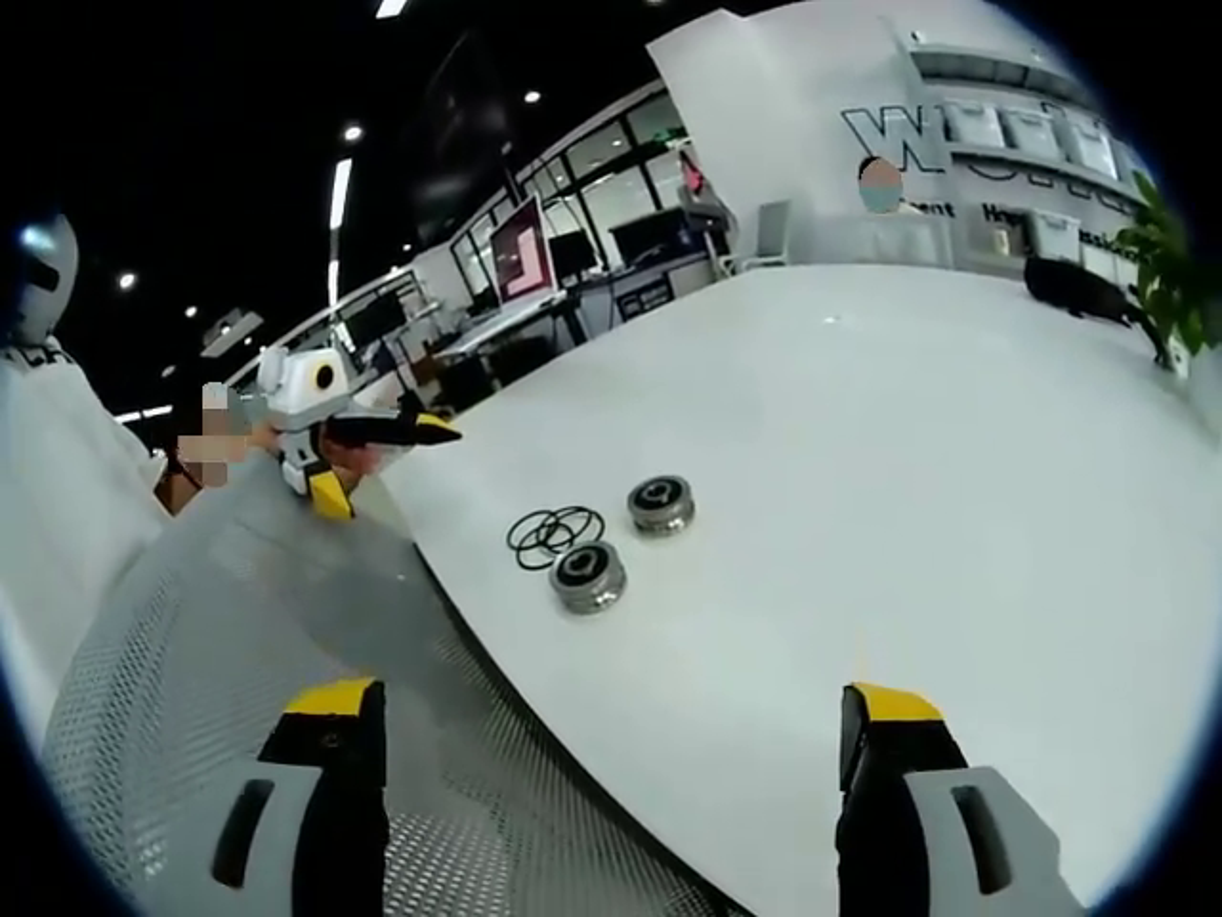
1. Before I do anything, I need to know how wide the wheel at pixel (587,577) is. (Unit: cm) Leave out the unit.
3.9
